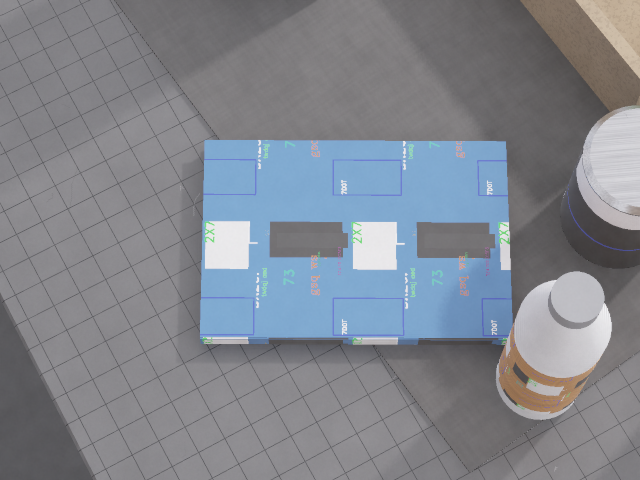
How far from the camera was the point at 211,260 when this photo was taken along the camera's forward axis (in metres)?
1.161

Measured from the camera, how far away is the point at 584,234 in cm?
114.1

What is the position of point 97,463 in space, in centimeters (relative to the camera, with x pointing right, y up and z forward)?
(-14.3, -14.4, 113.1)

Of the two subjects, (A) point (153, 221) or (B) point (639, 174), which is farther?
(A) point (153, 221)

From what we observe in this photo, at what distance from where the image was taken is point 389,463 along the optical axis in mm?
1132

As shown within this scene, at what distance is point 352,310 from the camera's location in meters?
1.150

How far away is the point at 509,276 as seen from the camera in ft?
3.802

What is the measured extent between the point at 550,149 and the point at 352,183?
0.460ft

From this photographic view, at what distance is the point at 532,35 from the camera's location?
123.2cm

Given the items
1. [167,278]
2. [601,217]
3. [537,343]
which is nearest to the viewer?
[537,343]

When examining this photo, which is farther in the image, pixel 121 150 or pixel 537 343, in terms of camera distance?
pixel 121 150

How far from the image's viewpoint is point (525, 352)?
1.033 metres

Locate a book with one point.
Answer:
(355, 243)

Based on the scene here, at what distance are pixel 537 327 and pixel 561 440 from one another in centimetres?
15.1

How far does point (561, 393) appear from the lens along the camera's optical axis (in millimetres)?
1077

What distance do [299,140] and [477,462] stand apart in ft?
0.812

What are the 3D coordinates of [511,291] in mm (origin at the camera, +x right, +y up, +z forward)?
(127, -34, 1169)

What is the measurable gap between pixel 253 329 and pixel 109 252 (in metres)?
0.115
